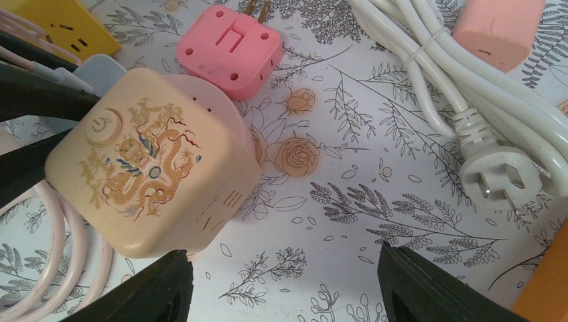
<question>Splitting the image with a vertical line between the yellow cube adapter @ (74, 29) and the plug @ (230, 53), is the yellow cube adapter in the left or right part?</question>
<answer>Left</answer>
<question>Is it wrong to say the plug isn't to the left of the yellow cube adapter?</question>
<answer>No</answer>
